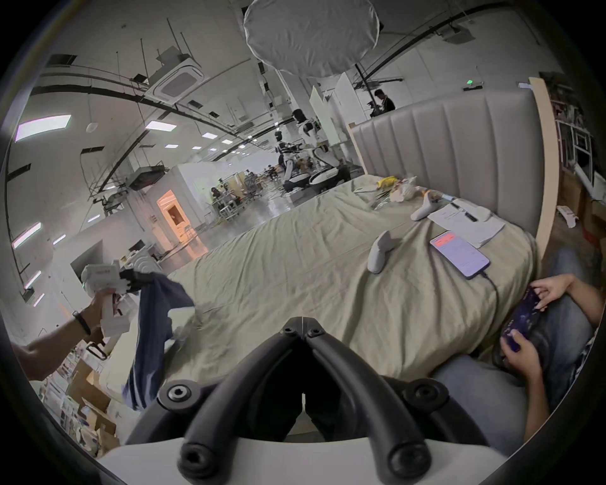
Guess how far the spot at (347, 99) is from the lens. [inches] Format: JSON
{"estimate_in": 99}
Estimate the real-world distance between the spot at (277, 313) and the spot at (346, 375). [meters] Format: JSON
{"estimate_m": 0.41}
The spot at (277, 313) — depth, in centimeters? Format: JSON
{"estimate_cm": 44}
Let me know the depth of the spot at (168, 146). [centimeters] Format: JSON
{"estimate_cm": 500}
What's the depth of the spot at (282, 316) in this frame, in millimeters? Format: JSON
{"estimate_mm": 420}
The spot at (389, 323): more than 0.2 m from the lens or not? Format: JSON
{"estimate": true}
